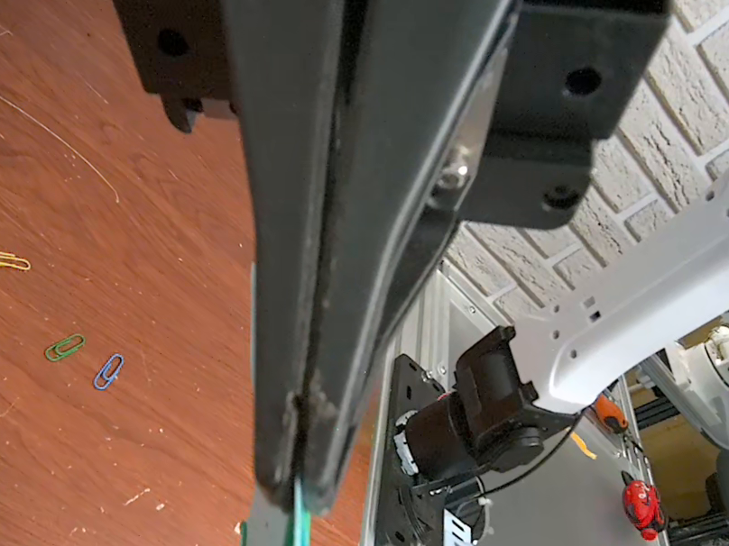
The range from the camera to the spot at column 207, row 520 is 347 mm.
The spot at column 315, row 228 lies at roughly 94 mm from the camera.
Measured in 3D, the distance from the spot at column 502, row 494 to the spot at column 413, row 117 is 569 mm.
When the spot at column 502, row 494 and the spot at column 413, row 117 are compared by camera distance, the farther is the spot at column 502, row 494.
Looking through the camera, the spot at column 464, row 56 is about 95 mm away.
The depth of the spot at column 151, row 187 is 459 mm.
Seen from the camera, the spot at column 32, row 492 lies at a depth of 283 mm.
